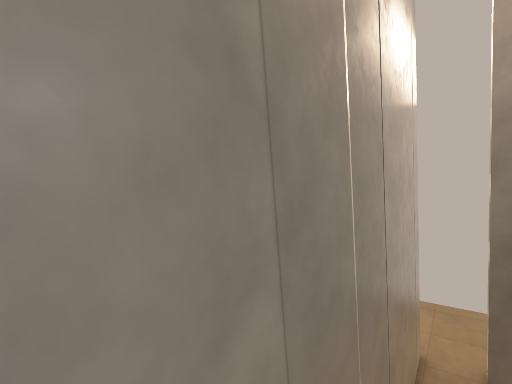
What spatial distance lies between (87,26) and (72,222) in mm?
123

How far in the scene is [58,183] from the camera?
0.551ft

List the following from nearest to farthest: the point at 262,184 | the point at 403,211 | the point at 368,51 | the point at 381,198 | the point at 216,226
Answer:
1. the point at 216,226
2. the point at 262,184
3. the point at 368,51
4. the point at 381,198
5. the point at 403,211

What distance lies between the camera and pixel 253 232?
323mm

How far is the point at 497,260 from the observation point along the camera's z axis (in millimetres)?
1242

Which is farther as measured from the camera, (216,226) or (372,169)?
(372,169)

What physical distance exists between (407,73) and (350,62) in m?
0.753

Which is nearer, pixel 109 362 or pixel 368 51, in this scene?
pixel 109 362

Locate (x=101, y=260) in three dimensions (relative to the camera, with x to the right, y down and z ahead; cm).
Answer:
(-10.1, 4.5, 18.8)

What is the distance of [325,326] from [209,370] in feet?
0.930

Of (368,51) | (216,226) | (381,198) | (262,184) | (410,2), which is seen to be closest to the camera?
(216,226)

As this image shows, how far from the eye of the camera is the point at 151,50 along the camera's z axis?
21.8 centimetres

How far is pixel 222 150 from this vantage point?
0.924ft

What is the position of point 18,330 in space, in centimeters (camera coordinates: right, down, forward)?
(-12.7, 7.4, 15.3)

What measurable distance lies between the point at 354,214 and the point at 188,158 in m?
0.466

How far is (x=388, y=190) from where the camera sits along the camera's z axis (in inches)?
35.14

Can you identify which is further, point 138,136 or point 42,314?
point 138,136

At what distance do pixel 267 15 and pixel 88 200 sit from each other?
0.297m

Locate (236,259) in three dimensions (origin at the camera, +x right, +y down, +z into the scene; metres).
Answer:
(-0.020, 0.070, 0.299)

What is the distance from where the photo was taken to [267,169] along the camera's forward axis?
1.134 ft

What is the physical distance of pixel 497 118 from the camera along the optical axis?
1.176m

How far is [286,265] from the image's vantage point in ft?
1.258

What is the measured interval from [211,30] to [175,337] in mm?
274
